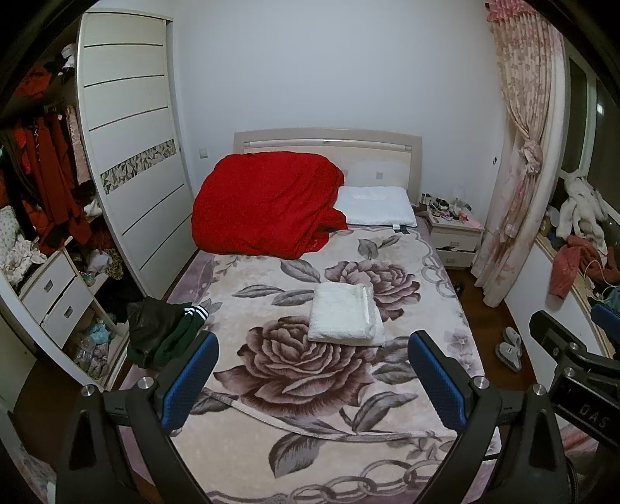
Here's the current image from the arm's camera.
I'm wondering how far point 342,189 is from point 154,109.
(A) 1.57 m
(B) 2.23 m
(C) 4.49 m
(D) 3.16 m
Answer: A
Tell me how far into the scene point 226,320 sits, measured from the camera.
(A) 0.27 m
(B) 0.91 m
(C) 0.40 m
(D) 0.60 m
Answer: B
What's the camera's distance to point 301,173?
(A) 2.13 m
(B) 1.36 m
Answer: B
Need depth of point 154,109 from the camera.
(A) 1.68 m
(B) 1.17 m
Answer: B
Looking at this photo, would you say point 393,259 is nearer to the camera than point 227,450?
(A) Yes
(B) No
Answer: B
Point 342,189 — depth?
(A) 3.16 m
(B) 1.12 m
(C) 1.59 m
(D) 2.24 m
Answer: C
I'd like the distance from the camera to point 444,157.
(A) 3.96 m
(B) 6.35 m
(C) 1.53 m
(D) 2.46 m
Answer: C
